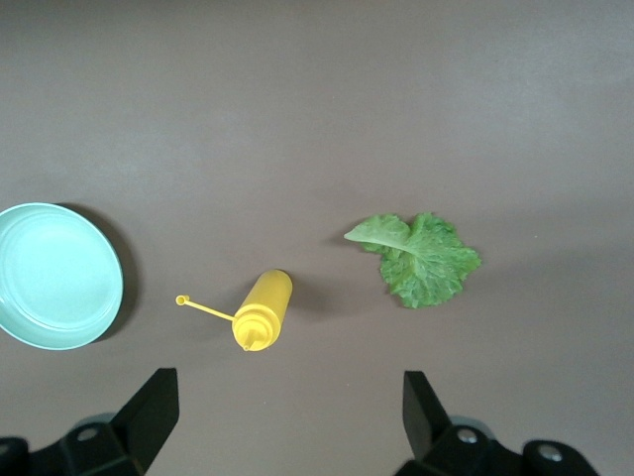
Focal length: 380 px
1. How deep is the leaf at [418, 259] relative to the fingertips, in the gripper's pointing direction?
0.312 m
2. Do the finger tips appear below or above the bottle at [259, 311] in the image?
below
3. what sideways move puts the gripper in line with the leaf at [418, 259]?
right 0.137 m
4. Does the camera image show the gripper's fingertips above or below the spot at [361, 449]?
above
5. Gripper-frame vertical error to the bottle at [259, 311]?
down 0.034 m
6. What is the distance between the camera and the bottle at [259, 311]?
0.373 m
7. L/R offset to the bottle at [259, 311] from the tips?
left 0.046 m
